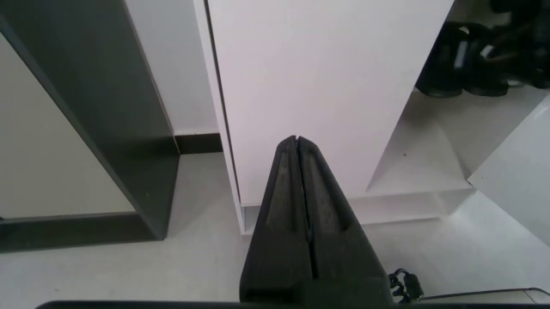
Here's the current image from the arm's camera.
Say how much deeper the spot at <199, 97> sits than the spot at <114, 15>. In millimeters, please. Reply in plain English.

Looks like 186 mm.

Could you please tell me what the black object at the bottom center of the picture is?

A robot gripper

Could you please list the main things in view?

Cabinets, dark objects on a shelf, black gripper, cable, floor

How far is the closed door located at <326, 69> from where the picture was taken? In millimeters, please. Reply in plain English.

Somewhere near 302 mm.

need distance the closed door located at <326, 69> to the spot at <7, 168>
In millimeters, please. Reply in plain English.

426 mm or so.

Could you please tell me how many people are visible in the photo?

There are no people visible in the photo.

